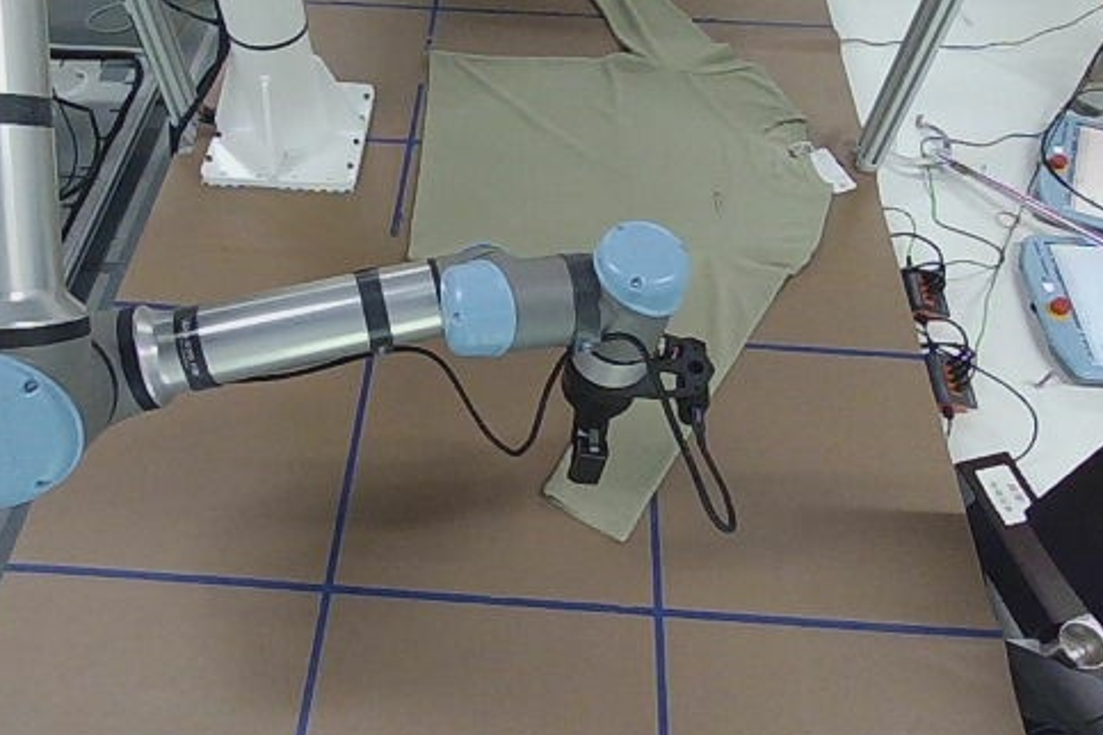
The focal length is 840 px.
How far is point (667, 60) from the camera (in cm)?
160.1
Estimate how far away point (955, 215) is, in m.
1.516
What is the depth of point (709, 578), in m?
1.030
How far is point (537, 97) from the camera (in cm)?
154.9
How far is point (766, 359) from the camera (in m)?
1.217
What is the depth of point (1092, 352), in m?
1.307
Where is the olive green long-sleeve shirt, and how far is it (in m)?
(679, 128), 1.500 m
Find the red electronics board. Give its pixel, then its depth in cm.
(923, 286), 137.6 cm
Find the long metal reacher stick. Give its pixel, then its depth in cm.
(937, 144), 162.5 cm
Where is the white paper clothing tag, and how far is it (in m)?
(827, 165), 1.440 m
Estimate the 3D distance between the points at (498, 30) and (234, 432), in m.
0.978
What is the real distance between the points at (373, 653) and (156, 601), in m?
0.271
